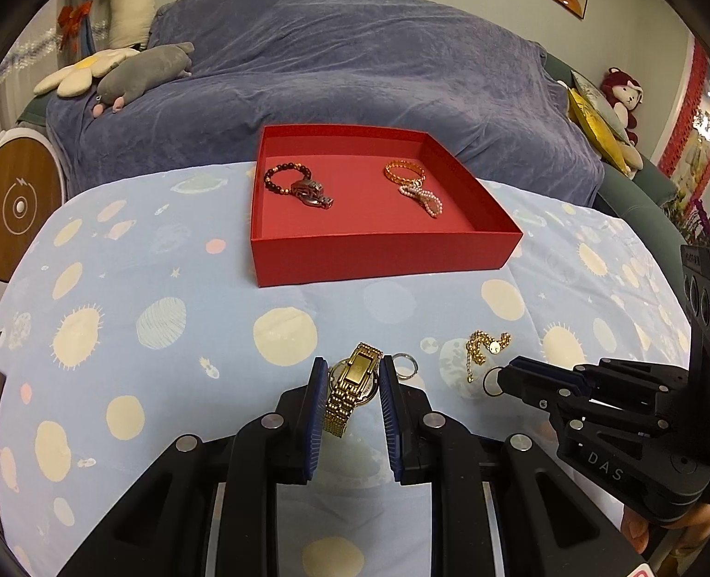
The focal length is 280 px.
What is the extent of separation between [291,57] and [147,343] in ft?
3.69

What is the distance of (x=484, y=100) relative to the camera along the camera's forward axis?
2.838ft

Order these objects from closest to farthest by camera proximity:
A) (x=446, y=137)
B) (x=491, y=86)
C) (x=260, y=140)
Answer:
(x=260, y=140), (x=446, y=137), (x=491, y=86)

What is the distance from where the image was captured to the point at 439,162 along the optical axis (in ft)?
1.17

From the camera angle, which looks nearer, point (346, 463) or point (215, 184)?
point (346, 463)

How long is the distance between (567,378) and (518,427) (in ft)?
0.22

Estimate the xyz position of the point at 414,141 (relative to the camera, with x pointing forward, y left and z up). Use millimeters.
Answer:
(382, -89, 220)

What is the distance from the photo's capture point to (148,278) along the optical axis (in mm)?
206

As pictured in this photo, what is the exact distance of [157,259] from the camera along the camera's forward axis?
22.0cm

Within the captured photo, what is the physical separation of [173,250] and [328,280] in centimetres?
15.2

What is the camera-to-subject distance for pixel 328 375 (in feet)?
0.38

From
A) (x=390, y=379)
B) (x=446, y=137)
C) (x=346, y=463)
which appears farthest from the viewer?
(x=446, y=137)

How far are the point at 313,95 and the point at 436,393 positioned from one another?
78.8 cm

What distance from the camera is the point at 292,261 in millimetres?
201

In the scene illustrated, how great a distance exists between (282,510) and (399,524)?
0.07 metres

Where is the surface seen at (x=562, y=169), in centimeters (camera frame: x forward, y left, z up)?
(82.2, -79.9, 46.8)

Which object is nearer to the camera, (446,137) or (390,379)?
(390,379)

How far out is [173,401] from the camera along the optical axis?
0.489 ft

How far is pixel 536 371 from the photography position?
5.42 inches

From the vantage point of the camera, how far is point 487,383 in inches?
7.47

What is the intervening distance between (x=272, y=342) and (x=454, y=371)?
13.2cm

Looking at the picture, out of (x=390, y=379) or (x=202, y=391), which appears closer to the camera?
(x=390, y=379)

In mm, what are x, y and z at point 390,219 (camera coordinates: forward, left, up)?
(295, -37, 73)
